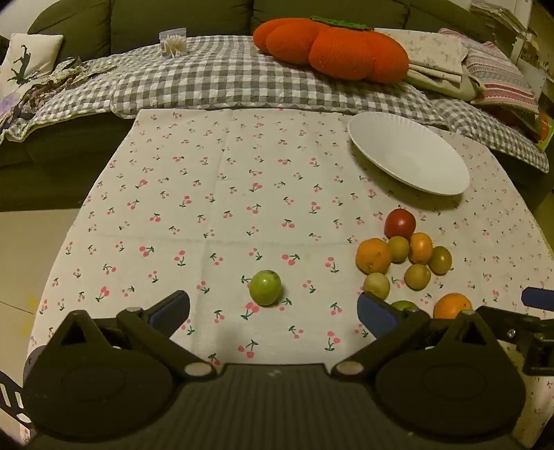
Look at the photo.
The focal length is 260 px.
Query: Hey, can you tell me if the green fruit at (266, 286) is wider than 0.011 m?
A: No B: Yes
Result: B
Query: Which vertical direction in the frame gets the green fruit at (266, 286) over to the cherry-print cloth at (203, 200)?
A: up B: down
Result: A
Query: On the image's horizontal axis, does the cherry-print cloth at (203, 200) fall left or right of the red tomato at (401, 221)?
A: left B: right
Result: A
